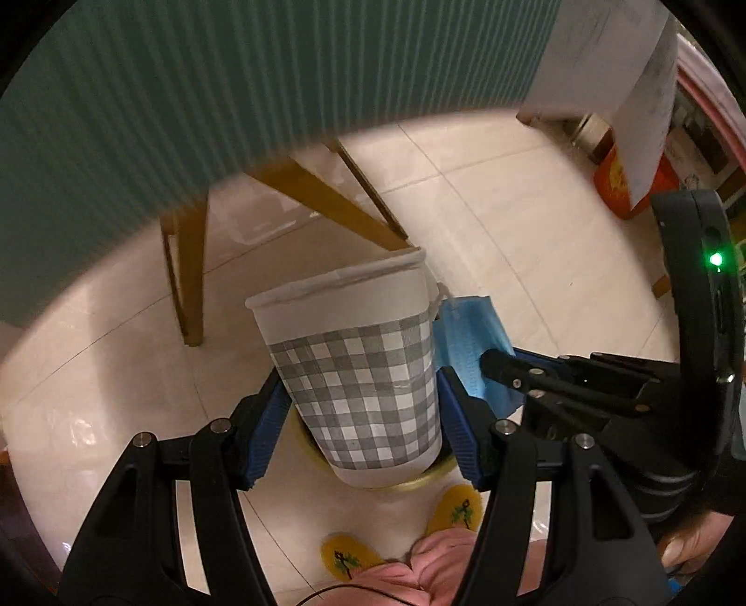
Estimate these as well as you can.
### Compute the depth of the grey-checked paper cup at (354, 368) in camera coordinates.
The grey-checked paper cup at (354, 368) appears at a camera distance of 99 millimetres.

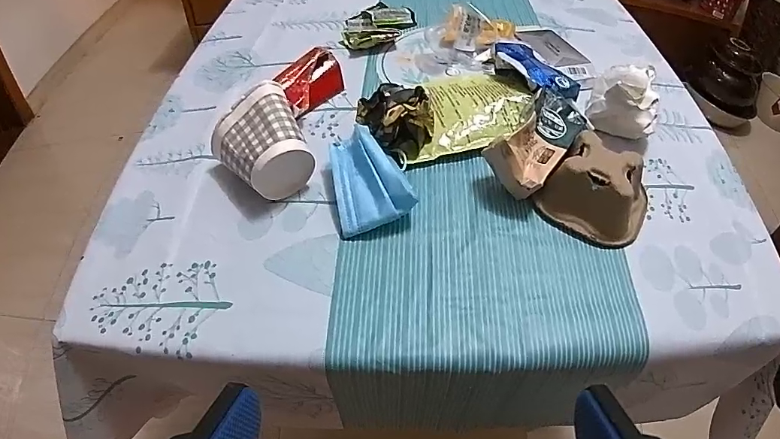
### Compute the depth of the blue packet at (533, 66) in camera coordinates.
The blue packet at (533, 66) appears at a camera distance of 471 millimetres.

